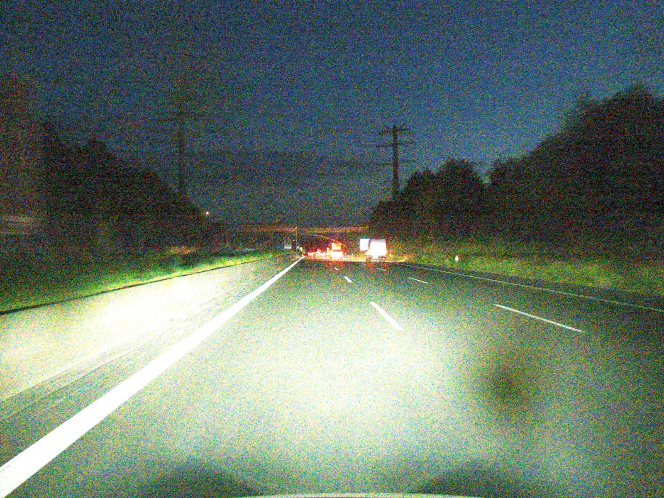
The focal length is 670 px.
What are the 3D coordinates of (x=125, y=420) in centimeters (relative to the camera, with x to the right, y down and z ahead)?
(-190, 150, 616)

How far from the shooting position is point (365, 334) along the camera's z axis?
40.2 feet

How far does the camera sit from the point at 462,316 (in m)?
15.7

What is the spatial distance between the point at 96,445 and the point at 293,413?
6.01 ft

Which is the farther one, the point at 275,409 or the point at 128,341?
the point at 128,341

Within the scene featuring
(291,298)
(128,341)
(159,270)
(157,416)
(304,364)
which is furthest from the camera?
(291,298)

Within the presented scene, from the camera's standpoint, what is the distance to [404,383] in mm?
7869

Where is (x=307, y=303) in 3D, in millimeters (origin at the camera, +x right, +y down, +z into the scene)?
(-708, 1476, 19171)

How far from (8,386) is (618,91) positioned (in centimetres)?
4990

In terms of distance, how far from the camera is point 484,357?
9724mm

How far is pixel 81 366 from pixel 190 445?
408cm

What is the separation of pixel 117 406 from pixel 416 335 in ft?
21.9

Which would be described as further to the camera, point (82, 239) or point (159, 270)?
point (82, 239)

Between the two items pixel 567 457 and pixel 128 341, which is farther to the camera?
pixel 128 341

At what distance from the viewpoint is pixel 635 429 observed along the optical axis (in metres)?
5.88

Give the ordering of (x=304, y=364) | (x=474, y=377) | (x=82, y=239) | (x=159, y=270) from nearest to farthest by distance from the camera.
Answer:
(x=474, y=377) → (x=304, y=364) → (x=159, y=270) → (x=82, y=239)

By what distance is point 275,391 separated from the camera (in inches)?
292

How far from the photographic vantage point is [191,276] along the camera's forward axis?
1814cm

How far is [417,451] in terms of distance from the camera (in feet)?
17.2

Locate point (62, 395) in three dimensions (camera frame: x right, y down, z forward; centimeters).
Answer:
(-289, 150, 720)

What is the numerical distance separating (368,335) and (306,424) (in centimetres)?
615

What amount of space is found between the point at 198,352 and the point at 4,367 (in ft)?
11.2

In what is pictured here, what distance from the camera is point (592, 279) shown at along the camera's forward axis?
2969 cm
